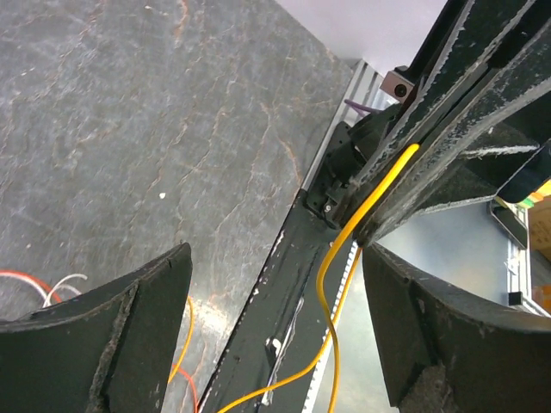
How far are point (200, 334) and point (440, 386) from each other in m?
0.325

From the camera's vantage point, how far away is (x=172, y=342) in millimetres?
120

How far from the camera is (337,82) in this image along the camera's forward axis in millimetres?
644

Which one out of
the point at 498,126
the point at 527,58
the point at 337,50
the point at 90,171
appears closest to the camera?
the point at 527,58

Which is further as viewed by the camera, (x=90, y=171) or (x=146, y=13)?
(x=146, y=13)

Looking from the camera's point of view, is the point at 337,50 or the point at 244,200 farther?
the point at 337,50

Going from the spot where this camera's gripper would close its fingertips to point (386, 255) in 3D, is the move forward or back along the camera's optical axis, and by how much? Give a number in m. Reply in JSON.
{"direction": "back", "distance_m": 0.024}

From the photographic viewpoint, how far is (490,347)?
0.057 m

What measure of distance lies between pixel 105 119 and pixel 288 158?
0.250 meters

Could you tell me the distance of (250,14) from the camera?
1.920ft

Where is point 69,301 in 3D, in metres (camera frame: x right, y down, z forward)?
(-0.054, 0.024, 0.086)

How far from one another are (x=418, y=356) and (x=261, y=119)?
18.26 inches

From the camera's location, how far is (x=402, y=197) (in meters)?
0.092

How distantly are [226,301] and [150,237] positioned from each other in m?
0.113

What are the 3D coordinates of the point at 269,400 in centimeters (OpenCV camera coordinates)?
(-1.2, 21.3, 36.9)

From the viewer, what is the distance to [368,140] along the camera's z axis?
17.36 inches

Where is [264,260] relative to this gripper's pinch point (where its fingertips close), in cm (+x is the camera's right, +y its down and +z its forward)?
(-1.8, 4.8, 28.4)

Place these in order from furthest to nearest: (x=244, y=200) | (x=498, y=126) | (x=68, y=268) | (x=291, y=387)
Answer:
(x=244, y=200) > (x=291, y=387) > (x=68, y=268) > (x=498, y=126)

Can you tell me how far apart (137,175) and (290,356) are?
27.8 centimetres

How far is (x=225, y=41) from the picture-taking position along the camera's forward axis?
531mm

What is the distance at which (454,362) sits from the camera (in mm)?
70

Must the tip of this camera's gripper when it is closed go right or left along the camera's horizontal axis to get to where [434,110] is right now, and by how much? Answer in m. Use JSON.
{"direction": "right", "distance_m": 0.044}

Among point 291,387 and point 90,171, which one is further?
point 291,387

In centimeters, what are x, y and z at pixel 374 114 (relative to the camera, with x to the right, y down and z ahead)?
(12.2, -12.1, 43.7)

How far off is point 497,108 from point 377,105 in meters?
0.640

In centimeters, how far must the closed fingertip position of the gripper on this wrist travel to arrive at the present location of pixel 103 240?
26.6

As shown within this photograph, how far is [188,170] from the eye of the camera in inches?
16.60
